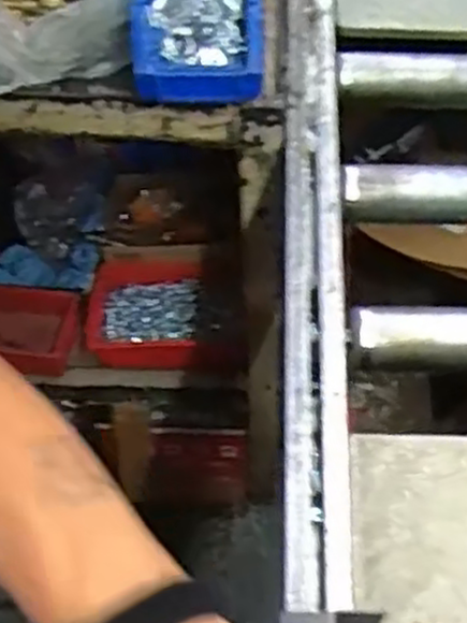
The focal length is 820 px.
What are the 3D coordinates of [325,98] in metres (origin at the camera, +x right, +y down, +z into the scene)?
(0.080, -0.182, 0.720)

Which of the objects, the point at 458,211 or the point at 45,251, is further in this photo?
the point at 45,251

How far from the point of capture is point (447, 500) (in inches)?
20.03

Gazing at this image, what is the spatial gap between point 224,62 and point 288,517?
1.213 ft

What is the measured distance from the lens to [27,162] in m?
1.073

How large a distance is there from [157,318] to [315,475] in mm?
542

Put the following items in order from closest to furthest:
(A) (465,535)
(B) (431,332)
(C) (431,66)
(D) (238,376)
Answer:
1. (A) (465,535)
2. (B) (431,332)
3. (C) (431,66)
4. (D) (238,376)

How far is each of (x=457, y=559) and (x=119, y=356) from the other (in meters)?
0.598

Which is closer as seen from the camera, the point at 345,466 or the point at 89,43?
the point at 345,466

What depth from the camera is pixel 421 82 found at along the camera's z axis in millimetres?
773

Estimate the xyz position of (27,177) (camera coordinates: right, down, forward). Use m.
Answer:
(-0.263, -0.169, 1.091)

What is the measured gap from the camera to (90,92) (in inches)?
27.35

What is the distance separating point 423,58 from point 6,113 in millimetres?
373

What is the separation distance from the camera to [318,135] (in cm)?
69.4

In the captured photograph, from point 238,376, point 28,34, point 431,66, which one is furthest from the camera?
point 238,376

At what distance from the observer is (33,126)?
2.339ft

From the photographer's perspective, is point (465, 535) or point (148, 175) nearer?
point (465, 535)

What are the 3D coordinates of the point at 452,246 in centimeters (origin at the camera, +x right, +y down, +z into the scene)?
(24.4, -7.2, 91.0)

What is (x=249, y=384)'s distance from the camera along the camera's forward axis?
102.0cm

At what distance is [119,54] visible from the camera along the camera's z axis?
2.305 feet

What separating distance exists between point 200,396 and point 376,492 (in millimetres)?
544

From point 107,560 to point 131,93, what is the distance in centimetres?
47.6

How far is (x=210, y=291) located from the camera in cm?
104.4
